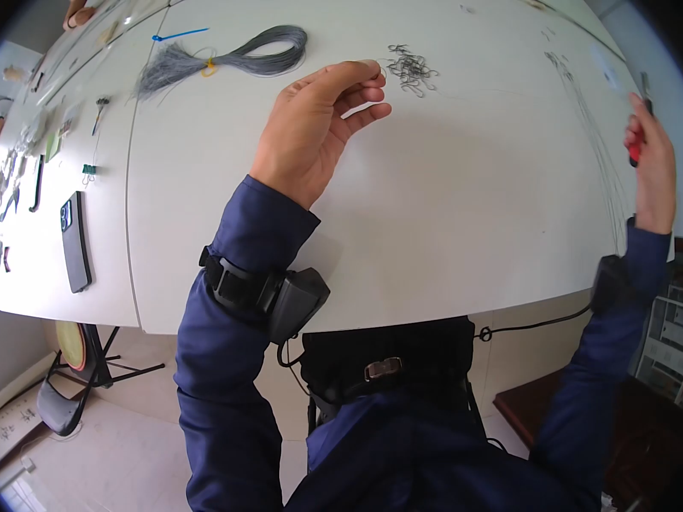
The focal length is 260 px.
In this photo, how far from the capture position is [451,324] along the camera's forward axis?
43.9cm

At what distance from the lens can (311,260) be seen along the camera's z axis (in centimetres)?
25.5

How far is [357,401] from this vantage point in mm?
346

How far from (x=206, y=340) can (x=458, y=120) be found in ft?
1.086

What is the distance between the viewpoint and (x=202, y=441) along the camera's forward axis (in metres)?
0.163

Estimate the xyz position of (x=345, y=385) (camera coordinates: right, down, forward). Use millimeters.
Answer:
(7, 214, 398)

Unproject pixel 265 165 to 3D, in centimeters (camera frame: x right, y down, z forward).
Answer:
(-5.1, -6.1, 16.3)

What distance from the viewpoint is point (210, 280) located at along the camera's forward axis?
0.187 meters

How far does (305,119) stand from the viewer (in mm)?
153

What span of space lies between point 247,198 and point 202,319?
109mm

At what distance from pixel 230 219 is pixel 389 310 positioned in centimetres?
17.1

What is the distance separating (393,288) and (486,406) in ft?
4.362

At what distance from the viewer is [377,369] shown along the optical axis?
389mm

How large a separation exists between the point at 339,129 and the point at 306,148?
0.067 meters

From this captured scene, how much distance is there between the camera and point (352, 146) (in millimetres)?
247

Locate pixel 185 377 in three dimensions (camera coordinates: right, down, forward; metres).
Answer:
(-0.143, 0.110, 0.190)

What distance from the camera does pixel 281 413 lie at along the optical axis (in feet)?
4.713

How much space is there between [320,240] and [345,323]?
3.42 inches
